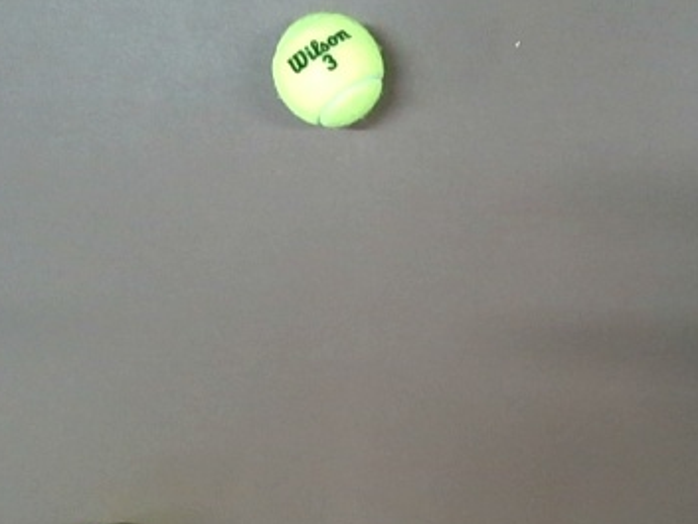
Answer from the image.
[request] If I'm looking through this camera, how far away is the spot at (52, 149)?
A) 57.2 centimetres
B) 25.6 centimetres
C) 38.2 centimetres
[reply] A
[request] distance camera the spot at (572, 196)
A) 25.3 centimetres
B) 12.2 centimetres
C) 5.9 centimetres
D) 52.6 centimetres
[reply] D
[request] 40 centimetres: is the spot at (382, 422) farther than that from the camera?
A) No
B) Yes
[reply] B
